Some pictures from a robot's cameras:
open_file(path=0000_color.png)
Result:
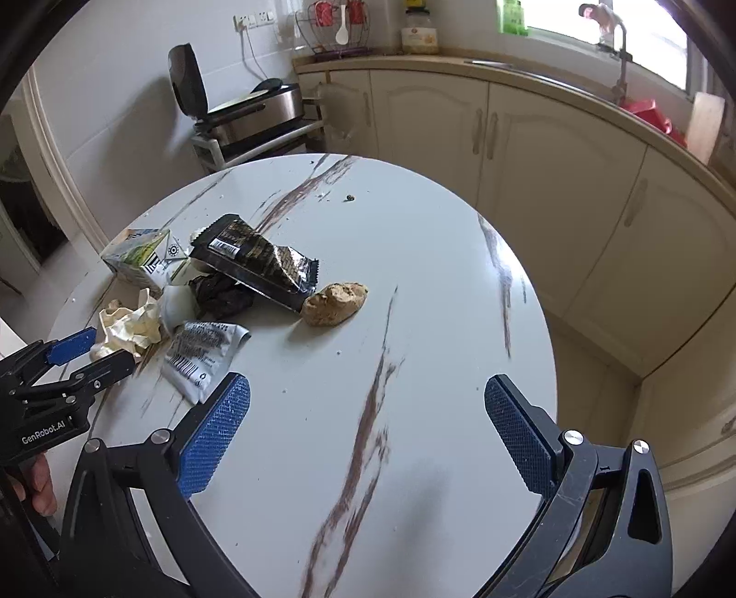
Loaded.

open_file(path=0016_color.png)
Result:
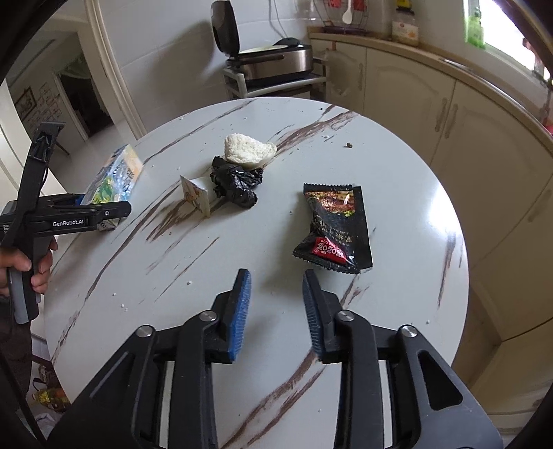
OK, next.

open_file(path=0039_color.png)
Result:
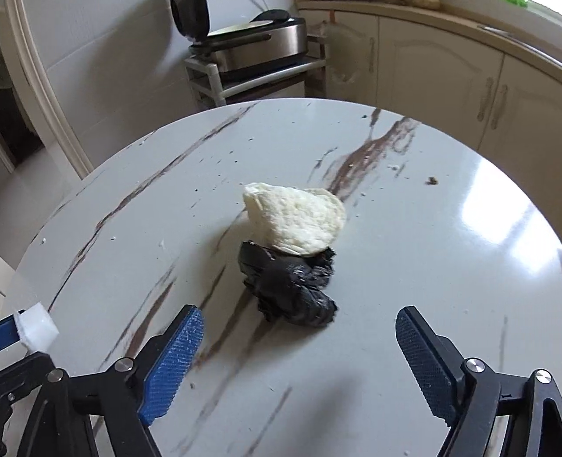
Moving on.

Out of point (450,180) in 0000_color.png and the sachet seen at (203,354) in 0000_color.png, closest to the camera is the sachet seen at (203,354) in 0000_color.png.
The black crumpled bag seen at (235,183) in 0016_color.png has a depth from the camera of 0.177 metres.
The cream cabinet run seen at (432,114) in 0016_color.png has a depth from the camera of 0.512 metres.
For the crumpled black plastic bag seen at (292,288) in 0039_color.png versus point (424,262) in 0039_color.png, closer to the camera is the crumpled black plastic bag seen at (292,288) in 0039_color.png.
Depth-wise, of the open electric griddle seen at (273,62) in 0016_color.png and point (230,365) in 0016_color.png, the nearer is point (230,365) in 0016_color.png.
